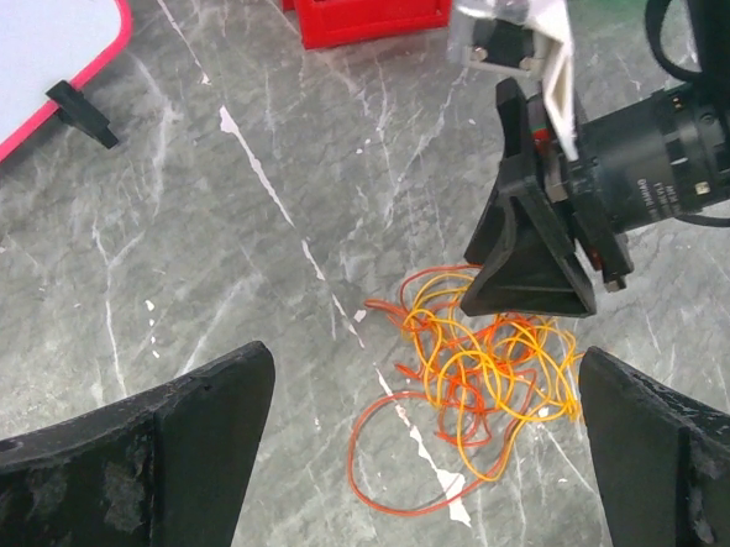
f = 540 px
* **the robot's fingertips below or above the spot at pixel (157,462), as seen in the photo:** above
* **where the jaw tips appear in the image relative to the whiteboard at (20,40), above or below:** below
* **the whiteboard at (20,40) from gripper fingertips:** 12.1 inches
